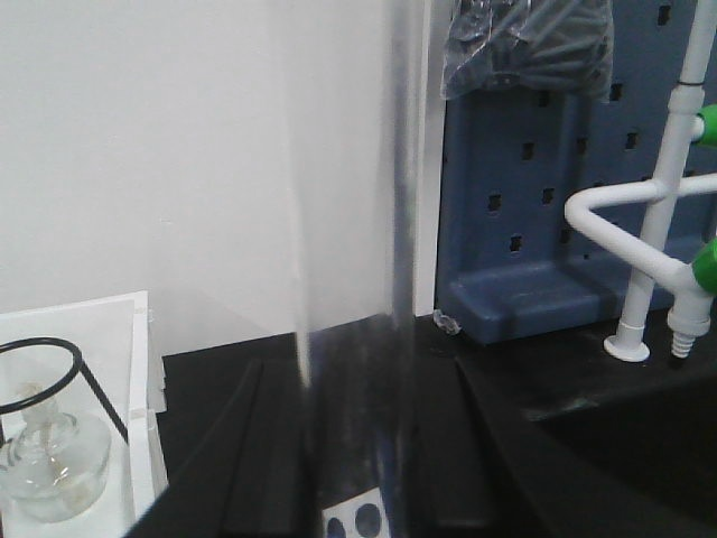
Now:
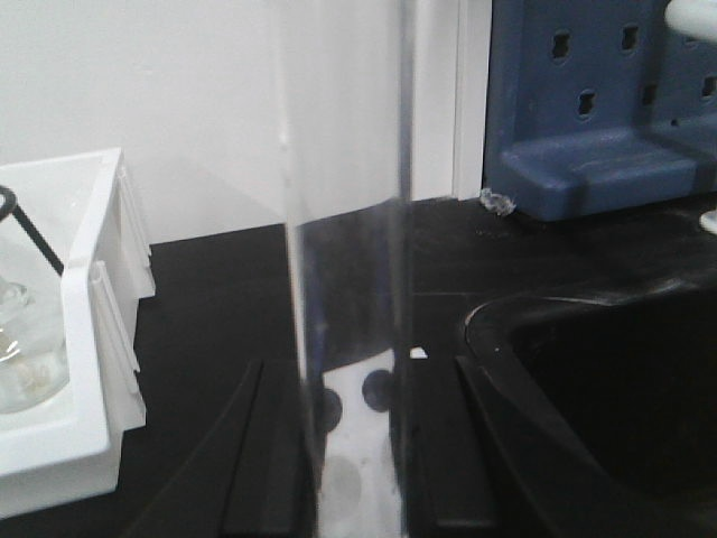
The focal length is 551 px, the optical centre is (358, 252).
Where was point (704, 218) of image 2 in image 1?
[606, 341]
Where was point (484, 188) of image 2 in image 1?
[436, 309]
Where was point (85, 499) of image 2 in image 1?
out of view
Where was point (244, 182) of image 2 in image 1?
[239, 304]
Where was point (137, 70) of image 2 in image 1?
[158, 222]
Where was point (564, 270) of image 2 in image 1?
[497, 388]
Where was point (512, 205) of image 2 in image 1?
[458, 327]
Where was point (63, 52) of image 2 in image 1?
[100, 210]
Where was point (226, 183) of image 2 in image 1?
[224, 305]
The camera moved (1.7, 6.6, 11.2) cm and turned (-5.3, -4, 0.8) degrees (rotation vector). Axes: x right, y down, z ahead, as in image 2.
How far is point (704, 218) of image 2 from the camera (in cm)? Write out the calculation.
Same point in image 1: (606, 341)
Lens distortion: small
Without the rotation = (606, 341) rotated by (5.3, 4, -0.8) degrees = (652, 288)
Parallax in y = 288 - 218 = 70 px
Pixels from centre = 288 - 252 = 36 px
Depth = (focal length × move down - pixels from centre × move ahead) / parallax = (551 × 6.6 - 36 × 11.2) / 70 = (3636.6 - 403.2) / 70 = 3233.4 / 70 = 46.2 cm
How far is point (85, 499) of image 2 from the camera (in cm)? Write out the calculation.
Same point in image 1: out of view, so can't triangulate
Depth by eye ≈ 27.4 cm
